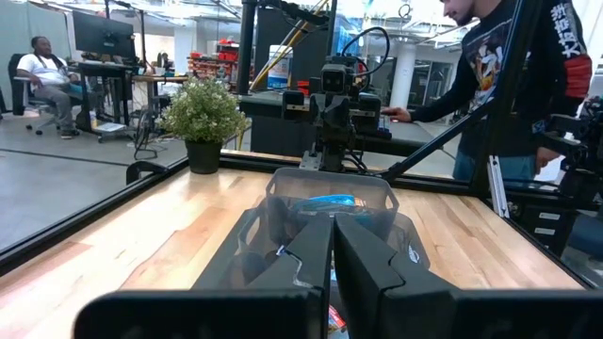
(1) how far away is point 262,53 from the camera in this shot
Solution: 59.8 inches
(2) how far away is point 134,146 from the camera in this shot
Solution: 117.3 inches
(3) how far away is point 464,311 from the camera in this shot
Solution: 1.4 inches
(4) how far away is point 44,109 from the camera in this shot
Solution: 138.9 inches
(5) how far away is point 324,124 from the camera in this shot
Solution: 28.7 inches
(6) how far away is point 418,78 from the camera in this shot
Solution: 151.6 inches
